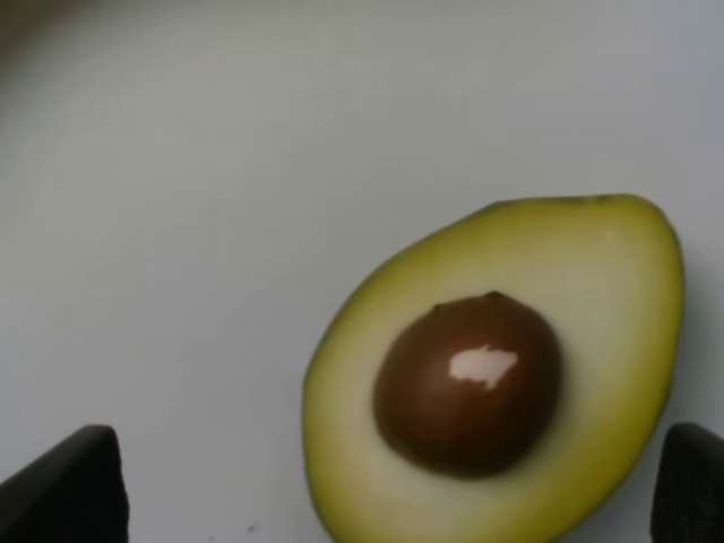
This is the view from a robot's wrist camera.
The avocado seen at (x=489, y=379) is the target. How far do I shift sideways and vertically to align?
right: 2.0cm / up: 0.7cm
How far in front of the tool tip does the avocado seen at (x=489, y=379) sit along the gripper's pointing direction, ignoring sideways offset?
1.2cm
